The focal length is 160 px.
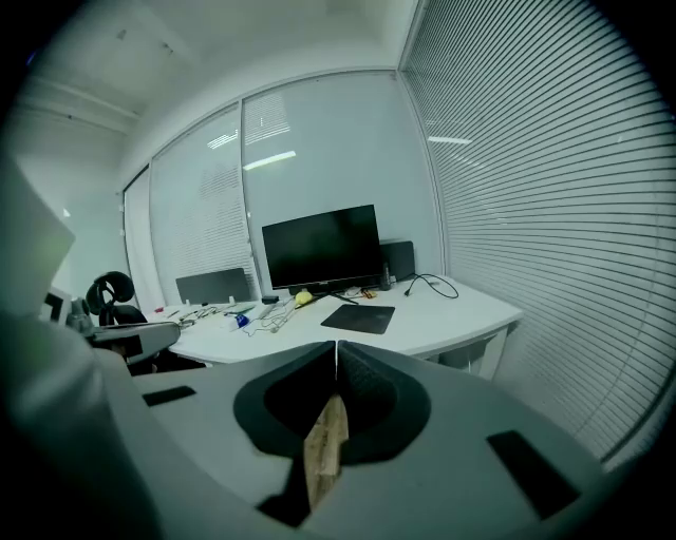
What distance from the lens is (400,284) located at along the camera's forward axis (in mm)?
901

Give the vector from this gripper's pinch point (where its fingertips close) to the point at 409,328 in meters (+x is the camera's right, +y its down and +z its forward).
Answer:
(0.240, 0.153, 0.378)

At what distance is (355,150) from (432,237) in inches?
29.29

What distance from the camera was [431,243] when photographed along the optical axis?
937mm

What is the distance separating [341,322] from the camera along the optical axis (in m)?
0.59

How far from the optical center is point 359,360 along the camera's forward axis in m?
0.08

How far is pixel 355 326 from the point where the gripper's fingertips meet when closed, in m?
0.48

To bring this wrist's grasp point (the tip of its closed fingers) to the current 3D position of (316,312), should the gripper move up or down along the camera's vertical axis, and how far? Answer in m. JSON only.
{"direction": "down", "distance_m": 0.157}

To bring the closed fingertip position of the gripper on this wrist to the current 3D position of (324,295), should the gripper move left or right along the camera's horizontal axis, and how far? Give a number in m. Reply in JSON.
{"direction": "left", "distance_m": 0.073}

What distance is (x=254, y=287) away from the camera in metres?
1.00

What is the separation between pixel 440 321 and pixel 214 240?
1.41 meters

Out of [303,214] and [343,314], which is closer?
[343,314]

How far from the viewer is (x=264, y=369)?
0.06m

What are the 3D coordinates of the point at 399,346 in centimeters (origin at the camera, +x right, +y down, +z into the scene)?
(17.5, 23.1, 41.5)

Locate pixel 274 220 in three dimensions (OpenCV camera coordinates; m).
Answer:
(-0.415, -0.291, 0.953)

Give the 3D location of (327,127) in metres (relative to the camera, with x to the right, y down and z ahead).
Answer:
(-0.074, -0.922, 0.851)

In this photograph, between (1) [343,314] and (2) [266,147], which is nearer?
(1) [343,314]

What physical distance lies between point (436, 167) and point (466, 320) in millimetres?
937

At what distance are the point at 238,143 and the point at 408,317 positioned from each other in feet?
4.92

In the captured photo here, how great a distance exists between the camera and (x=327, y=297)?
2.813ft

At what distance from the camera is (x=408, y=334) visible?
45.5 centimetres

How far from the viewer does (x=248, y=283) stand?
3.282 ft

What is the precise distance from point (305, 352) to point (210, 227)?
1340 millimetres

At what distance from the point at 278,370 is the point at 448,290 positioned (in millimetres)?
855
